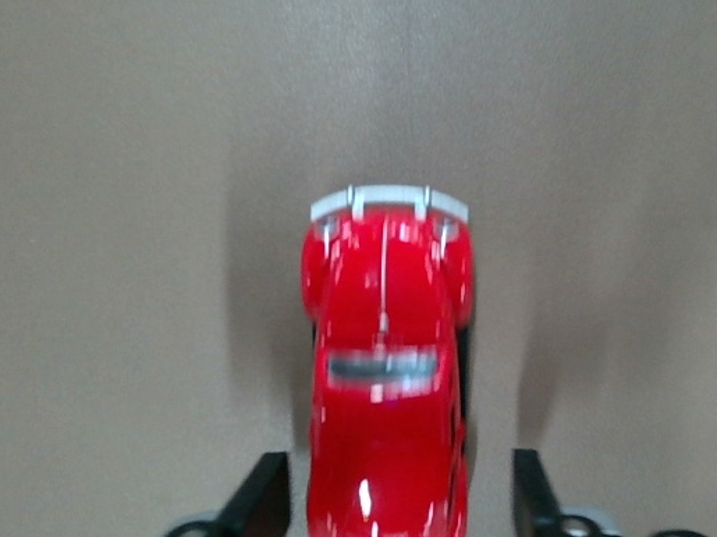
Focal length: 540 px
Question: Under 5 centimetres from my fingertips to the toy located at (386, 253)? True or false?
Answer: False

